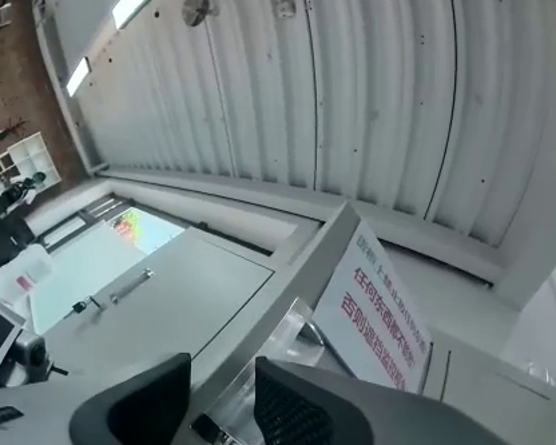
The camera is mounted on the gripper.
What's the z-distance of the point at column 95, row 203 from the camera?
265.1cm
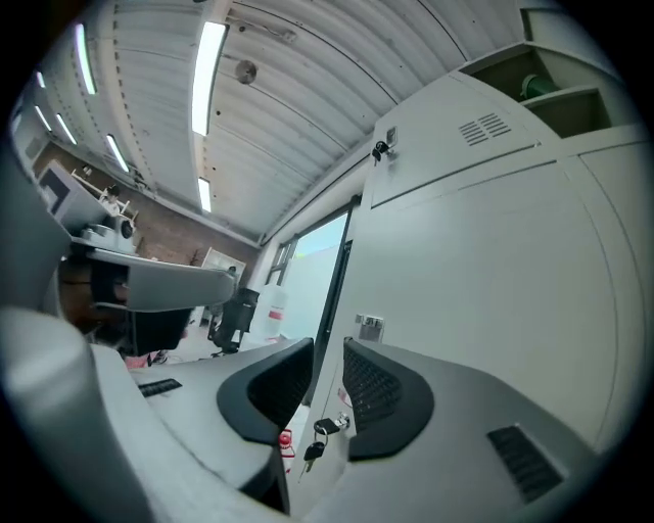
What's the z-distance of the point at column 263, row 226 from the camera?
380.6cm
